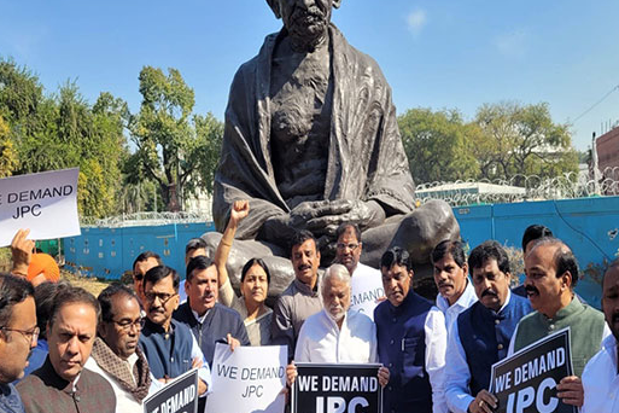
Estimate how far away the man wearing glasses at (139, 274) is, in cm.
404.7
